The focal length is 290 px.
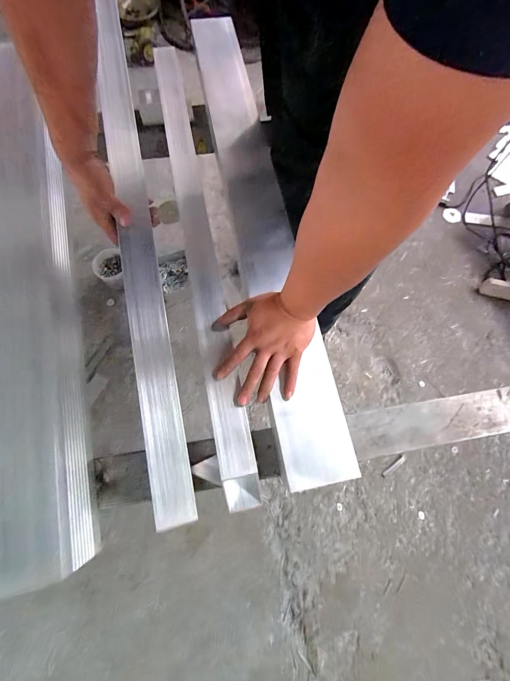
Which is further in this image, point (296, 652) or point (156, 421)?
point (296, 652)

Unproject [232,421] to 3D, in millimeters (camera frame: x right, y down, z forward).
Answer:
(-31, 115, 412)

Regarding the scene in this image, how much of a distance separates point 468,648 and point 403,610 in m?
0.190

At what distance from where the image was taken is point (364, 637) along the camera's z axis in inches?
30.77

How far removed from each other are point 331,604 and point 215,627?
1.049 ft

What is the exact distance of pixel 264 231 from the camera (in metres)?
0.526

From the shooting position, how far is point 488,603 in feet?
2.676

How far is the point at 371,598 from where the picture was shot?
2.653 feet

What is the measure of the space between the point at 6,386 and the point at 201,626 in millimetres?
826

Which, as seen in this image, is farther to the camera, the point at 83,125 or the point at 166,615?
the point at 166,615

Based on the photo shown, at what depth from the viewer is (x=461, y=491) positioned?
898 mm

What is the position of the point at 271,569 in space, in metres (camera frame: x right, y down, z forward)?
(0.045, 0.644, 0.816)

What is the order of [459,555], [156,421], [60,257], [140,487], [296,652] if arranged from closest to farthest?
1. [156,421]
2. [140,487]
3. [60,257]
4. [296,652]
5. [459,555]

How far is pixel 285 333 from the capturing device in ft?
1.377

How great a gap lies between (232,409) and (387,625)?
0.868 meters

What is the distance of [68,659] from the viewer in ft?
2.414

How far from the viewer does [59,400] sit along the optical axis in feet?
1.380

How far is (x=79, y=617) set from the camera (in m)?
0.753

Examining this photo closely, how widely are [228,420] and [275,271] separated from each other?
255 mm

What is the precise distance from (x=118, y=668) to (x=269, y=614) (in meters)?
0.397

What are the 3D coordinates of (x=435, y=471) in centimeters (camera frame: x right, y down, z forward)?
(56.7, 41.2, 91.2)

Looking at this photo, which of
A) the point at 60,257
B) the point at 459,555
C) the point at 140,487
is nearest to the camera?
the point at 140,487
